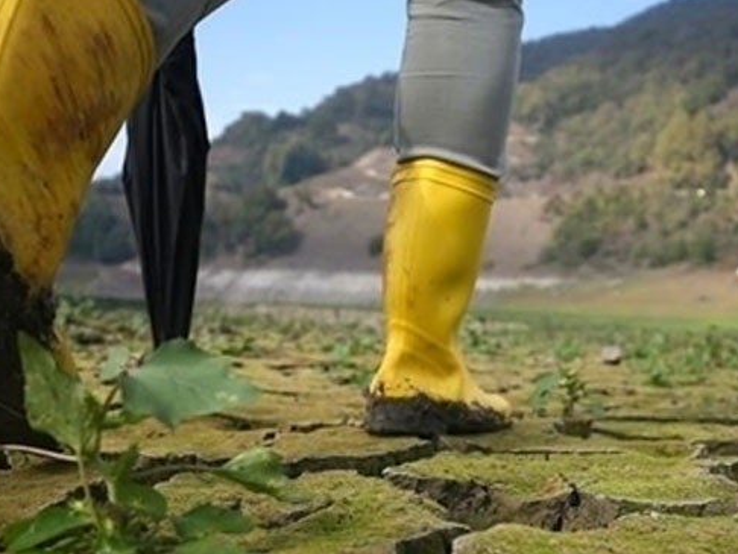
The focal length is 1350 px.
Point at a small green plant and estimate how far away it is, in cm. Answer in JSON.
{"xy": [111, 486], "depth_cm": 85.8}
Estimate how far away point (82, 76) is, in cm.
109.0
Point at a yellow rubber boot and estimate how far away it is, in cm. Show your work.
Location: (432, 304)
Edge pixels: (427, 434), (438, 160)
Apparent size = √((438 - 427)² + (434 - 160)²) = 274 px
Physical size ≈ 28.7 cm
Distance = focal length × physical size / apparent size = 1350 × 28.7 / 274 = 141.4 cm
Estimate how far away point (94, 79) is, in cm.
110.1
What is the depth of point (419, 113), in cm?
137.9
